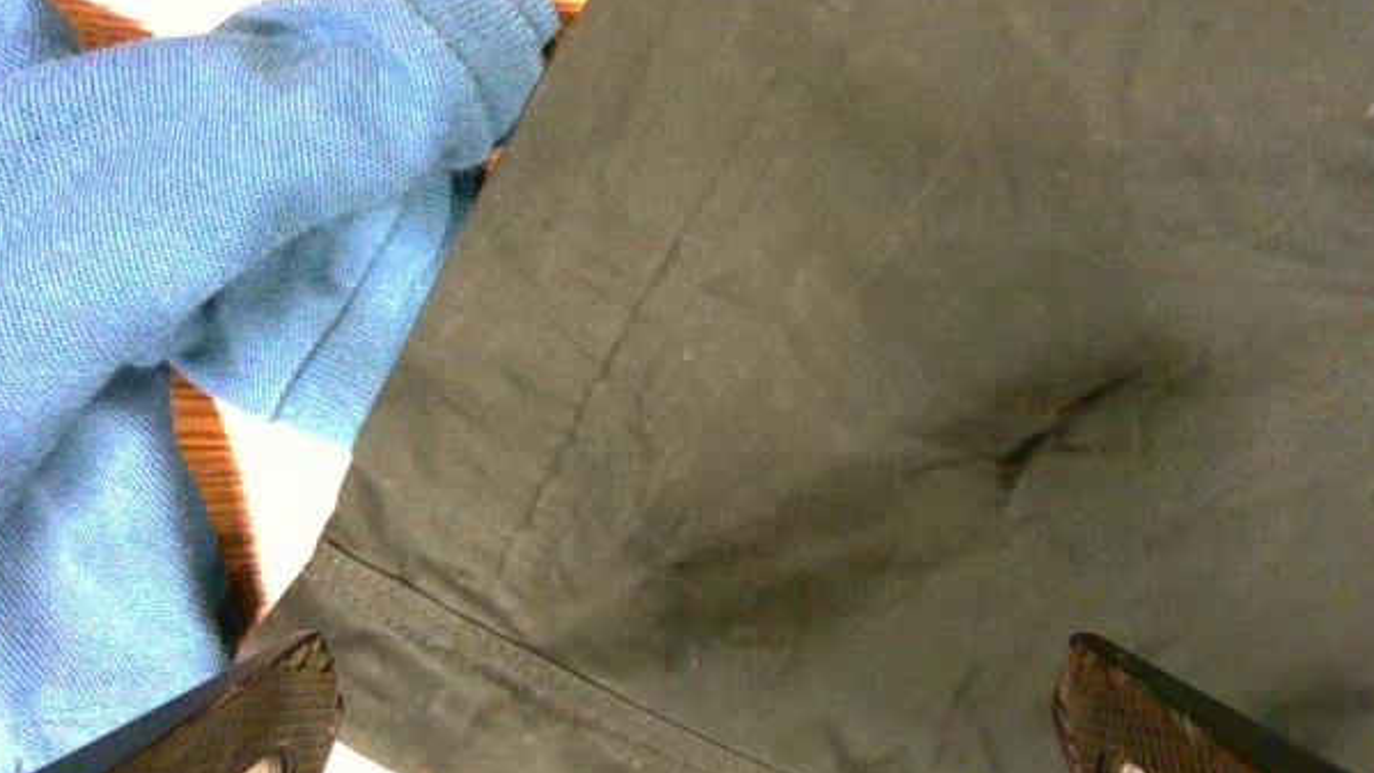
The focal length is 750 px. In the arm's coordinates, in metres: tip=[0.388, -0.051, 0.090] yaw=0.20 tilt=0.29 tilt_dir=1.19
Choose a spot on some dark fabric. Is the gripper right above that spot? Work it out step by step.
Dark fabric: at (914, 375)
Where the gripper would land: (636, 454)
Error right in the picture ≈ 0.075 m
Error up in the picture ≈ 0.019 m
Picture right, in the arm's axes = (cos(yaw), sin(yaw)) = (cos(0.20), sin(0.20)) = (0.980, 0.199)
Picture up, in the arm's axes = (-sin(yaw), cos(yaw)) = (-0.199, 0.980)
Move = error right × picture right + error up × picture up = 0.075 × (0.980, 0.199) + 0.019 × (-0.199, 0.980) = (0.070, 0.034) m
Target = tip + move = (0.388, -0.051) + (0.070, 0.034) = (0.458, -0.017) m
Distance to move = √(0.070² + 0.034²) = 0.078 m
Lined up (within 0.02 m)? 0.078 ≥ 0.02, so no
